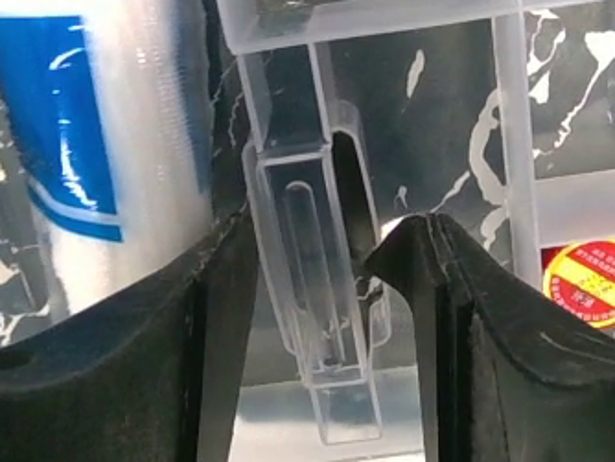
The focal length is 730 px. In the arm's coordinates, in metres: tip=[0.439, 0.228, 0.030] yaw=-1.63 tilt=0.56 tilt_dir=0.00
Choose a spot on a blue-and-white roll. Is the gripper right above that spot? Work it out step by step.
Blue-and-white roll: at (87, 127)
Going straight down, the gripper lands at: (333, 224)
Offset right in the picture ≈ -0.039 m
Offset up in the picture ≈ 0.029 m
Picture right, in the arm's axes = (cos(yaw), sin(yaw)) = (cos(-1.63), sin(-1.63)) = (-0.059, -0.998)
Picture up, in the arm's axes = (-sin(yaw), cos(yaw)) = (0.998, -0.059)
Move = offset right × picture right + offset up × picture up = -0.039 × (-0.059, -0.998) + 0.029 × (0.998, -0.059) = (0.031, 0.037) m
Target = tip + move = (0.439, 0.228) + (0.031, 0.037) = (0.470, 0.265) m
Distance to move = √(0.031² + 0.037²) = 0.048 m
Lined up (within 0.02 m)? 0.048 ≥ 0.02, so no
